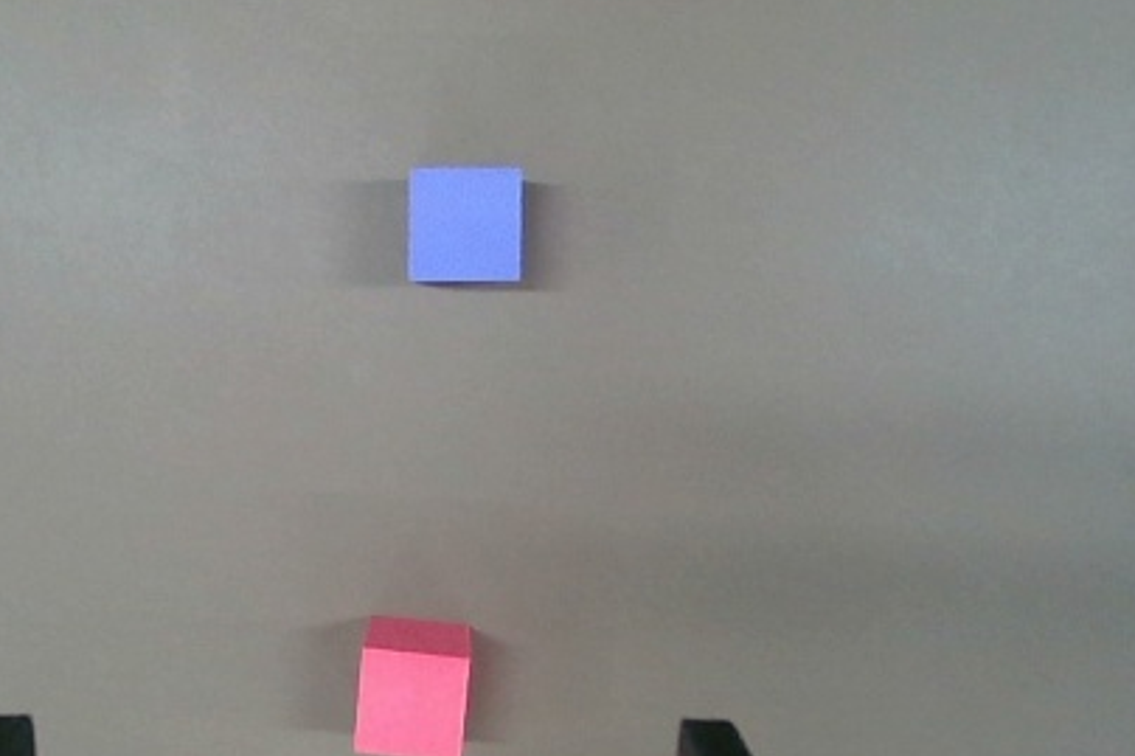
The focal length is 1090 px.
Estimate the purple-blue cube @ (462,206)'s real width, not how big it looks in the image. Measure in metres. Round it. 0.06 metres
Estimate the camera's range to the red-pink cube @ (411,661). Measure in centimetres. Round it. 61 centimetres
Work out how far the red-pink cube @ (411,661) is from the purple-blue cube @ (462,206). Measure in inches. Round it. 10 inches
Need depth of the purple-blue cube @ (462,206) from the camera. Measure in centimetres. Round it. 59 centimetres
